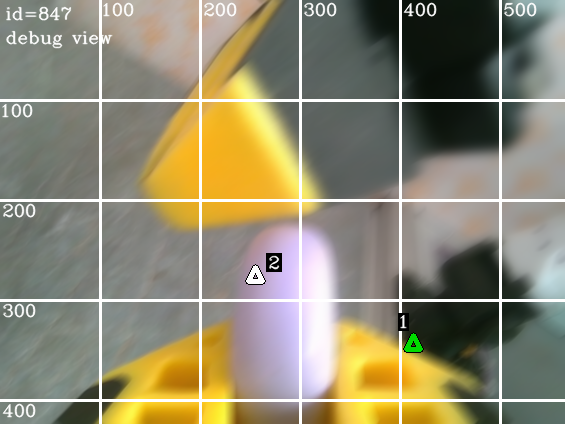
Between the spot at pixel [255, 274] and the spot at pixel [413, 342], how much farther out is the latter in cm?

Just about 34.0 cm.

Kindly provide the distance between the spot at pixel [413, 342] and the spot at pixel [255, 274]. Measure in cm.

Looks like 40.3 cm.

